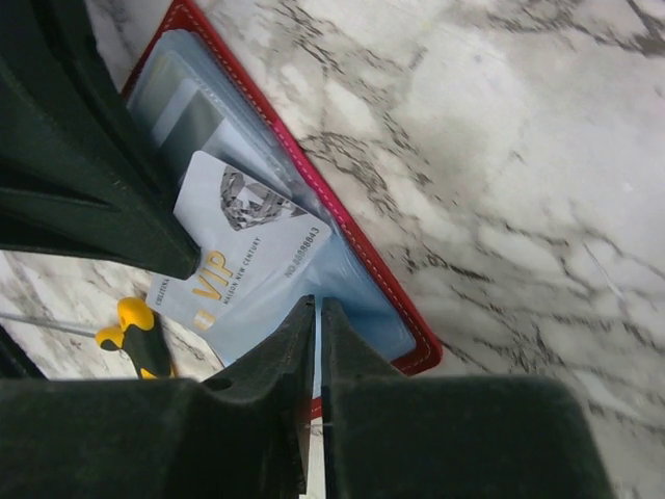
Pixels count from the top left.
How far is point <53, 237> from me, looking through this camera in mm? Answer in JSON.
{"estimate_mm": 142}

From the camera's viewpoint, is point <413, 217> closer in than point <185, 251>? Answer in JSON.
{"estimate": true}

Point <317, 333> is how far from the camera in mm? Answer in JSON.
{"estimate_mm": 106}

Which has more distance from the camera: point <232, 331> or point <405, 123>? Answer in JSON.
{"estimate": "point <232, 331>"}

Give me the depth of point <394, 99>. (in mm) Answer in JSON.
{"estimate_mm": 122}

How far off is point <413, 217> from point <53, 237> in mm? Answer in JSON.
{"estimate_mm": 125}

